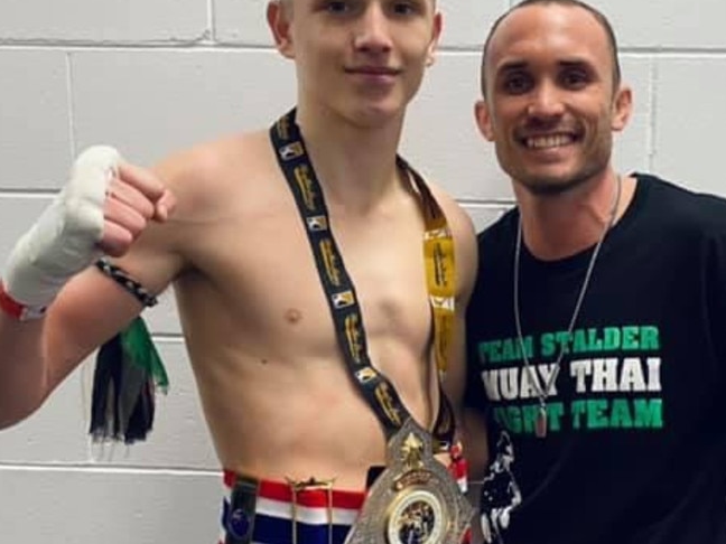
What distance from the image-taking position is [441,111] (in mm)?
1235

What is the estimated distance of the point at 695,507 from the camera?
96 cm

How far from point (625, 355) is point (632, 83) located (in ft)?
1.34

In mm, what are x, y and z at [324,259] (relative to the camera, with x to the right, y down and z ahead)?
(-37, -13, 920)

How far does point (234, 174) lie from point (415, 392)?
29 centimetres

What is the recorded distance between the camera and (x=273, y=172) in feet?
3.10

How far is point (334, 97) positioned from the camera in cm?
93

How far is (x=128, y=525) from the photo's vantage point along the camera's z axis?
139 centimetres

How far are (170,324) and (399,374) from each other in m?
0.48

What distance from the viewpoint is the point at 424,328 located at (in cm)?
97

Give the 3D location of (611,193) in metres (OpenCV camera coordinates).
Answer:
(0.29, -0.09, 1.02)

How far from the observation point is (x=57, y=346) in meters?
0.89

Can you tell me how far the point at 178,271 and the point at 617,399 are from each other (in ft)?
1.58

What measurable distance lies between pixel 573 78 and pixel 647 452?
42 cm

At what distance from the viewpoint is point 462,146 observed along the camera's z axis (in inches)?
48.8

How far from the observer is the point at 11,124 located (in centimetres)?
133

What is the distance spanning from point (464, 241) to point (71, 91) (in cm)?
60

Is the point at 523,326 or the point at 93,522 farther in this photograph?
the point at 93,522

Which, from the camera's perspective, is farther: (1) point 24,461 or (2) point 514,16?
(1) point 24,461

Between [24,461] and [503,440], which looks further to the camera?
[24,461]

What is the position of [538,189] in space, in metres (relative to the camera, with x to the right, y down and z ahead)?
(0.19, -0.09, 0.98)
